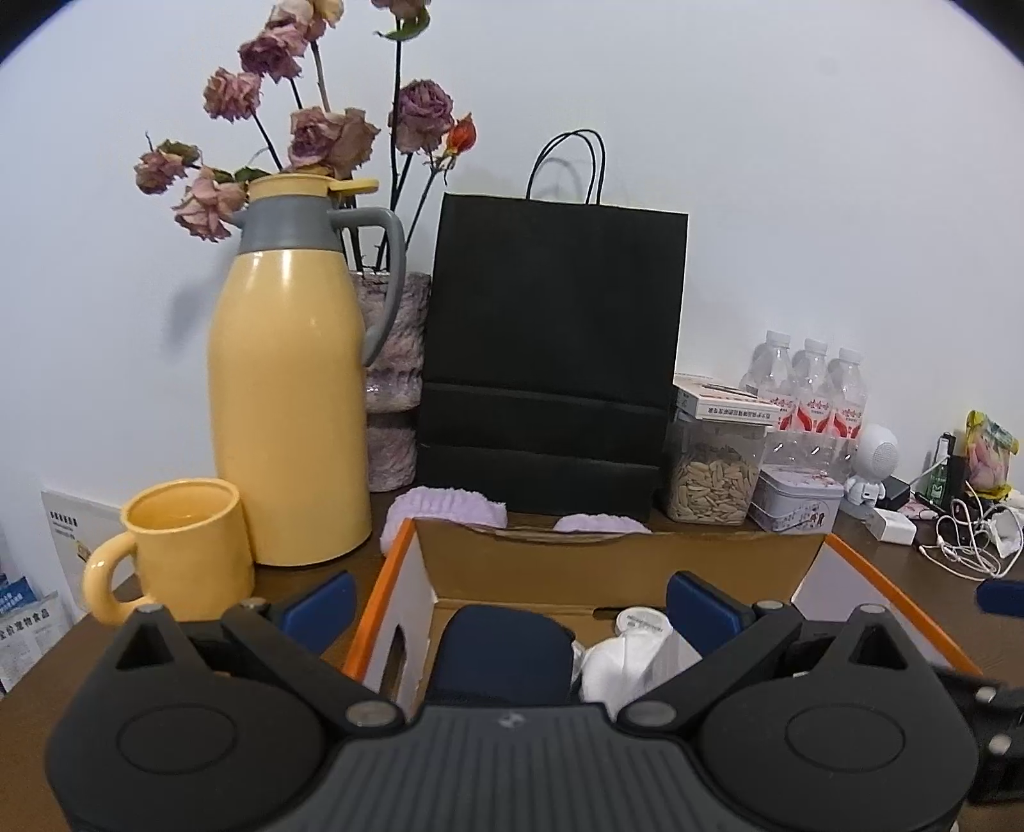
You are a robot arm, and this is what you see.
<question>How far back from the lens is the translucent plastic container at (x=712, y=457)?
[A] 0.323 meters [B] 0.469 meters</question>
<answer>[B]</answer>
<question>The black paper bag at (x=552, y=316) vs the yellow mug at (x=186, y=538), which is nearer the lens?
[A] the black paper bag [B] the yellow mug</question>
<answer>[B]</answer>
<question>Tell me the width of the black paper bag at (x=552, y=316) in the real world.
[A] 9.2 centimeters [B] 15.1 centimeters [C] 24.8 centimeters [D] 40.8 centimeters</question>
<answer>[C]</answer>
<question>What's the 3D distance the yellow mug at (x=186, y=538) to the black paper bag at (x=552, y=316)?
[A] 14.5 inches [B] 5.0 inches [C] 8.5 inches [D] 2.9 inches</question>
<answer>[A]</answer>
